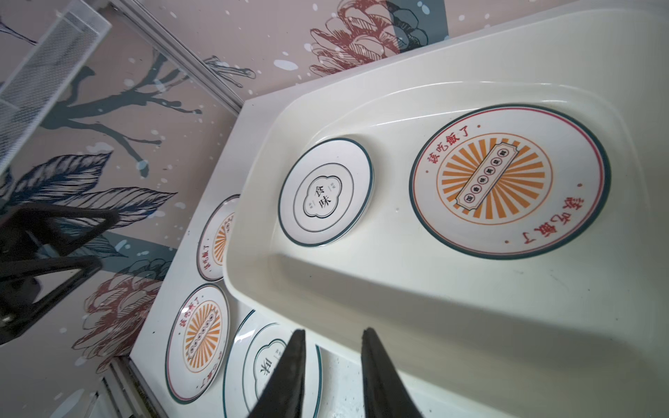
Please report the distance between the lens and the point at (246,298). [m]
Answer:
0.293 meters
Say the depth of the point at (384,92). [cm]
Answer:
35.0 centimeters
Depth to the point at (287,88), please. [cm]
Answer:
62.7 centimeters
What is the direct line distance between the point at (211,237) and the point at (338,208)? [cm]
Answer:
34.6 centimeters
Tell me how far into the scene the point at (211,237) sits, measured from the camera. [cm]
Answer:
53.9 centimeters
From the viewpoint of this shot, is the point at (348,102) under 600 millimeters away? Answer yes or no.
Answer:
yes
